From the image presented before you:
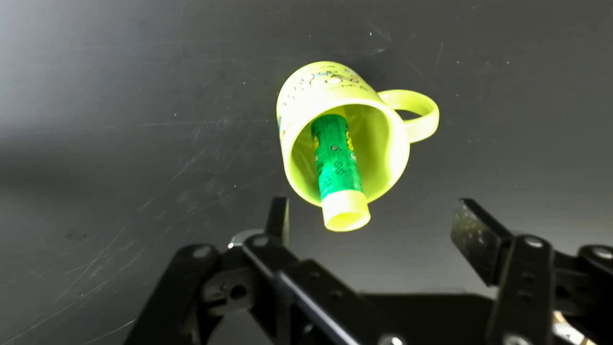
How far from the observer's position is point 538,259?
0.353 ft

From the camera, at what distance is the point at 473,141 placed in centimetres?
36.5

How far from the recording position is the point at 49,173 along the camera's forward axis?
1.043 ft

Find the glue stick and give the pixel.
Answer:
[337,156]

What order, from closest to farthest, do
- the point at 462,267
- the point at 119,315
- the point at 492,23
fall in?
the point at 492,23 < the point at 119,315 < the point at 462,267

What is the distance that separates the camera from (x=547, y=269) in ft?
0.323

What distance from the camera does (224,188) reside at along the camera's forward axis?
354mm

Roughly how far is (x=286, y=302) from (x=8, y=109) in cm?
31.8

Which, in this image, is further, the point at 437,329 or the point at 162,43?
the point at 162,43

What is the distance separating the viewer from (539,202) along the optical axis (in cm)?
42.5

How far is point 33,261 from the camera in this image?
367 mm

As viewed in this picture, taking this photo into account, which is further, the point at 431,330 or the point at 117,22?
the point at 117,22

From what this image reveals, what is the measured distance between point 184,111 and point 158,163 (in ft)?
0.194

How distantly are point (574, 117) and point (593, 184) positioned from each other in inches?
4.37

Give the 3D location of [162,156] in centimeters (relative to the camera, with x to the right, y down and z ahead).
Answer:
(-13.5, -1.6, 32.6)

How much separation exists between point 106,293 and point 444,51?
44.0cm

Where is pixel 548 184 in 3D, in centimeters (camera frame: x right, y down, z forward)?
(28.0, 1.3, 41.1)

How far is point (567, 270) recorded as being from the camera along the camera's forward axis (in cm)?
10.4
